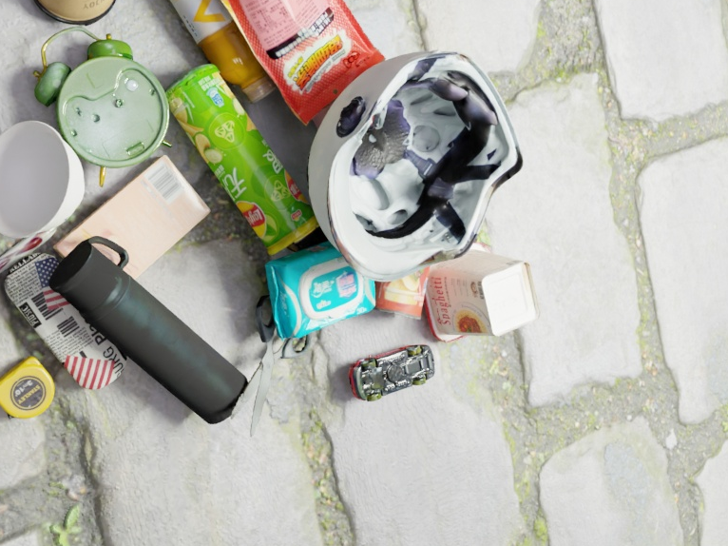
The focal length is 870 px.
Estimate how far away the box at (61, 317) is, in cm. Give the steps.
Edges: (20, 259), (106, 386)
True span parallel to the image plane: about 16.2 cm
Apparent span = sqrt((106 - 20)^2 + (386 - 259)^2) = 153 px
Distance = focal length * true span / apparent span = 870 * 16.2 / 153 = 92.1 cm
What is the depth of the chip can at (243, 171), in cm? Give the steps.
Edges: (184, 74), (298, 241)
True span parallel to the image plane: about 22.5 cm
Apparent span = sqrt((298 - 184)^2 + (241 - 74)^2) = 202 px
Distance = focal length * true span / apparent span = 870 * 22.5 / 202 = 96.9 cm
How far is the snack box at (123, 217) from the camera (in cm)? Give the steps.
Edges: (61, 256), (173, 161)
True span parallel to the image plane: about 16.1 cm
Apparent span = sqrt((173 - 61)^2 + (256 - 161)^2) = 147 px
Distance = focal length * true span / apparent span = 870 * 16.1 / 147 = 95.3 cm
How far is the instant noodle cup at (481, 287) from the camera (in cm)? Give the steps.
Edges: (425, 292), (534, 292)
True span parallel to the image plane: about 13.8 cm
Apparent span = 534 - 425 = 109 px
Distance = focal length * true span / apparent span = 870 * 13.8 / 109 = 110.1 cm
